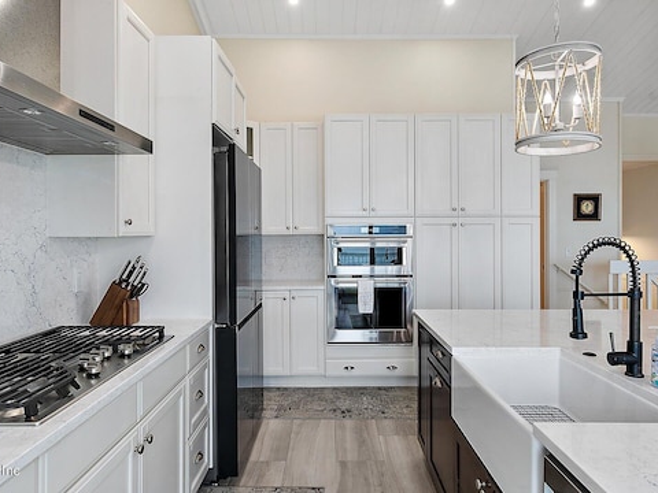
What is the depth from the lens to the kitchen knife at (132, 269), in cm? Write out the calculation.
Opposite edges: (142, 256), (121, 286)
Real size parallel to the image plane ≈ 19.2 cm
Apparent size = sqrt((142 - 121)^2 + (286 - 256)^2) = 37 px
Focal length ≈ 430 px
Distance = focal length * real size / apparent size = 430 * 19.2 / 37 = 223.1 cm
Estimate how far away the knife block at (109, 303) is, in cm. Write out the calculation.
Opposite edges: (112, 282), (112, 326)
Real size parallel to the image plane ≈ 22.8 cm
Apparent size = 326 - 282 = 44 px
Distance = focal length * real size / apparent size = 430 * 22.8 / 44 = 222.8 cm
